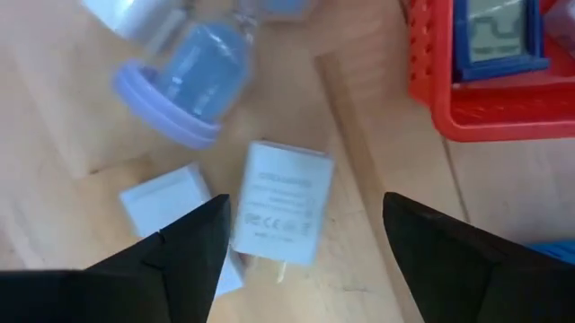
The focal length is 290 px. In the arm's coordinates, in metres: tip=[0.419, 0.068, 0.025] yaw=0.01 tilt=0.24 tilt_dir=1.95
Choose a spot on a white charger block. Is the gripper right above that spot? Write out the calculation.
White charger block: at (280, 215)
Where the gripper would land: (313, 200)
Error right in the image ≈ -0.014 m
Error up in the image ≈ -0.007 m
Image right, in the arm's axes = (cos(yaw), sin(yaw)) = (cos(0.01), sin(0.01)) = (1.000, 0.010)
Image up, in the arm's axes = (-sin(yaw), cos(yaw)) = (-0.010, 1.000)
Move = error right · image right + error up · image up = -0.014 · (1.000, 0.010) + (-0.007) · (-0.010, 1.000) = (-0.014, -0.007) m
Target = tip + move = (0.419, 0.068) + (-0.014, -0.007) = (0.405, 0.061) m
Length of the move = √((-0.014)² + (-0.007)²) = 0.016 m
Lined up (within 0.02 m)? 0.016 < 0.02, so yes
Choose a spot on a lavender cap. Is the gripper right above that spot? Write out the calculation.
Lavender cap: at (164, 110)
Where the gripper would land: (313, 200)
Error right in the image ≈ -0.051 m
Error up in the image ≈ 0.037 m
Image right, in the arm's axes = (cos(yaw), sin(yaw)) = (cos(0.01), sin(0.01)) = (1.000, 0.010)
Image up, in the arm's axes = (-sin(yaw), cos(yaw)) = (-0.010, 1.000)
Move = error right · image right + error up · image up = -0.051 · (1.000, 0.010) + 0.037 · (-0.010, 1.000) = (-0.051, 0.036) m
Target = tip + move = (0.419, 0.068) + (-0.051, 0.036) = (0.368, 0.104) m
Length of the move = √((-0.051)² + 0.036²) = 0.062 m
Lined up (within 0.02 m)? 0.062 ≥ 0.02, so no
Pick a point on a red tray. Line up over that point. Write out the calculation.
Red tray: at (490, 99)
Where the gripper would land: (313, 200)
Error right in the image ≈ 0.065 m
Error up in the image ≈ 0.041 m
Image right, in the arm's axes = (cos(yaw), sin(yaw)) = (cos(0.01), sin(0.01)) = (1.000, 0.010)
Image up, in the arm's axes = (-sin(yaw), cos(yaw)) = (-0.010, 1.000)
Move = error right · image right + error up · image up = 0.065 · (1.000, 0.010) + 0.041 · (-0.010, 1.000) = (0.065, 0.042) m
Target = tip + move = (0.419, 0.068) + (0.065, 0.042) = (0.484, 0.110) m
Length of the move = √(0.065² + 0.042²) = 0.077 m
Lined up to begin with (within 0.02 m)? 0.077 ≥ 0.02, so no
